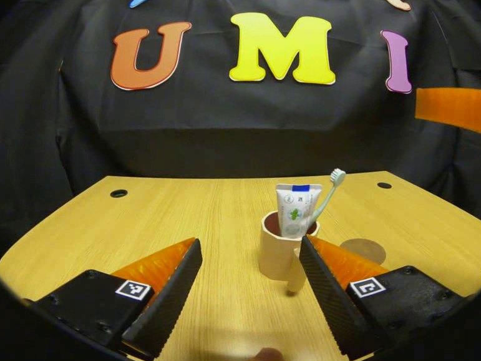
Using the usual image convention with the origin at the top-left corner, which has a greater row index: the toothpaste or the cup?
the cup
If the robot must leave behind whichever item appears nearer the top of the photo, which of the toothpaste or the cup does it take?
the cup
